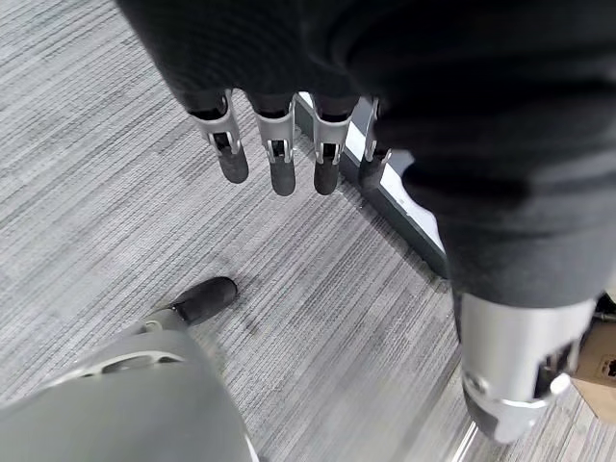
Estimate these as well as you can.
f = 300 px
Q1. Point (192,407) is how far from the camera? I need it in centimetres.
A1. 16.7 cm

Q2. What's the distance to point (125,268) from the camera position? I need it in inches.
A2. 20.5 in

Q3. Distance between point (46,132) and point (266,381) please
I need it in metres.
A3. 0.581 m

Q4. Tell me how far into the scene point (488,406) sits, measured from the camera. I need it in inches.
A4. 3.7 in

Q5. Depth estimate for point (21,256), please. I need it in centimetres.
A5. 48.5 cm

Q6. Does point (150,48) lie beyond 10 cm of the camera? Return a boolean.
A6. false

